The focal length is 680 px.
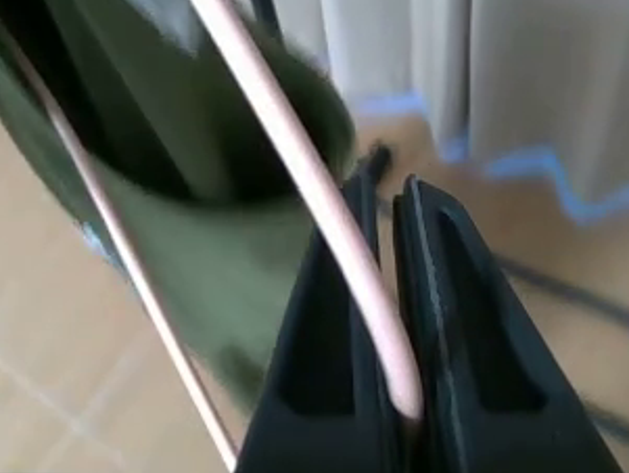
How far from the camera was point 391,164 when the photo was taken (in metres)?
1.130

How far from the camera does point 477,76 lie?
3.134ft

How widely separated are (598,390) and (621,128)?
0.362 meters

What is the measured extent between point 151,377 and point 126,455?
0.387 feet

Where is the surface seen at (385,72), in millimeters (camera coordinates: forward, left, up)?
(1066, -113, 258)

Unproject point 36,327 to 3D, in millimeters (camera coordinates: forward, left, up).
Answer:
(1137, 455, -149)

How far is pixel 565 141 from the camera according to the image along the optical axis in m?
1.036

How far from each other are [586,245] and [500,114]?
0.777 ft

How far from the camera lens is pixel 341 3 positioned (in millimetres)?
945

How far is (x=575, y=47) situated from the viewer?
879 millimetres

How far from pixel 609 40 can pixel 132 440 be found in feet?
2.834

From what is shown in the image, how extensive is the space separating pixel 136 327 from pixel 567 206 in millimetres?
705

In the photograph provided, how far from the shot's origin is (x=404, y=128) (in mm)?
1146

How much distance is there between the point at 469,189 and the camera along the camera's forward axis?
1094 mm

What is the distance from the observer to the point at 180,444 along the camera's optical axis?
3.352 ft

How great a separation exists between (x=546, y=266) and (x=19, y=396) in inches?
33.35

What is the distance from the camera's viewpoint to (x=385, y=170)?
1139 millimetres

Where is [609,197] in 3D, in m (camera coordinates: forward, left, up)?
(1.037, -0.456, 0.060)
